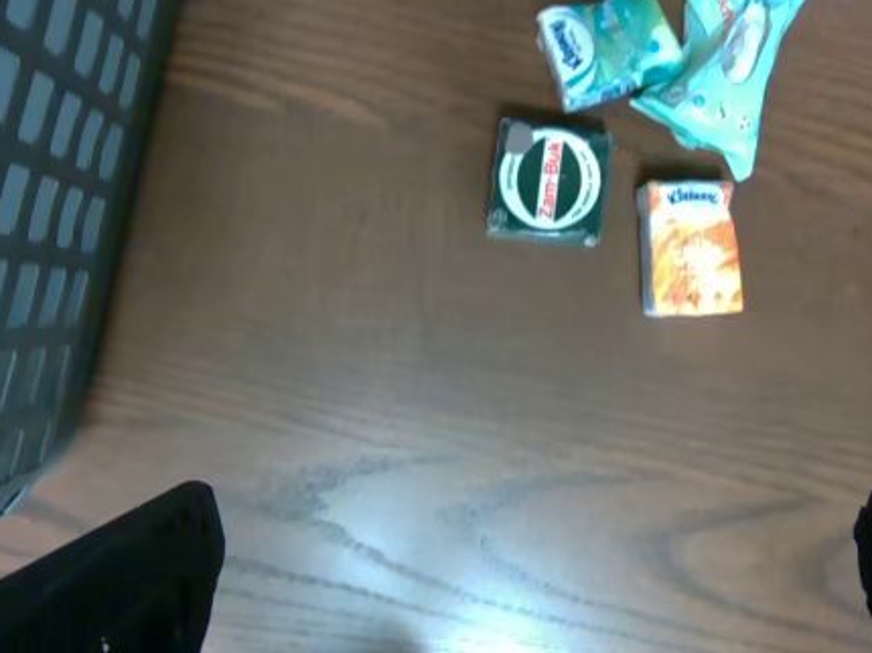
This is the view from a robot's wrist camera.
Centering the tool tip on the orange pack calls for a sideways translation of eight centimetres right.
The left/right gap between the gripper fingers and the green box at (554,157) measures one centimetre right.
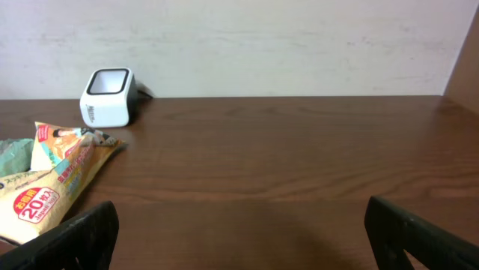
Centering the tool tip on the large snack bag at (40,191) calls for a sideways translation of twenty-two centimetres left.
